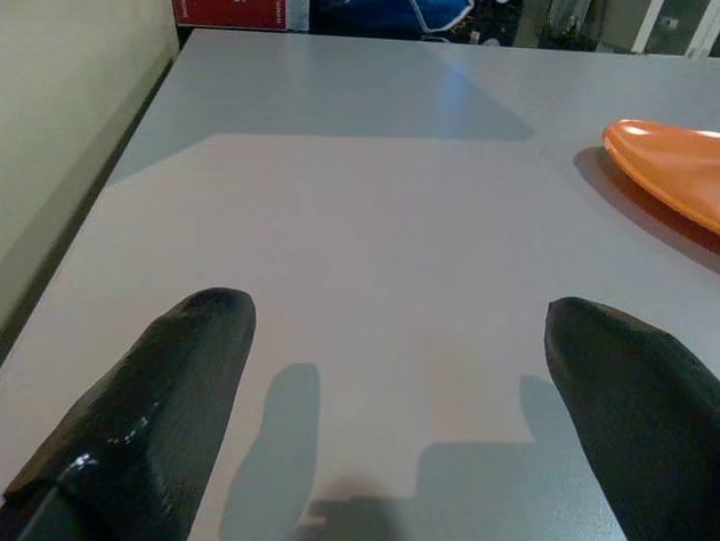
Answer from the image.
<question>Guess how far the spot at (111, 107) is from the lens.</question>
<answer>0.390 metres</answer>
<question>What depth would a depth sensor at the camera report for the spot at (478, 354)?</question>
<answer>0.165 metres</answer>
<question>Find the depth of the spot at (524, 249).</question>
<answer>0.227 metres</answer>
<question>What depth would a depth sensor at the camera report for the spot at (567, 245)?</question>
<answer>0.233 metres</answer>
<question>Could you estimate how far the spot at (596, 180) is from the camera?</question>
<answer>0.302 metres</answer>
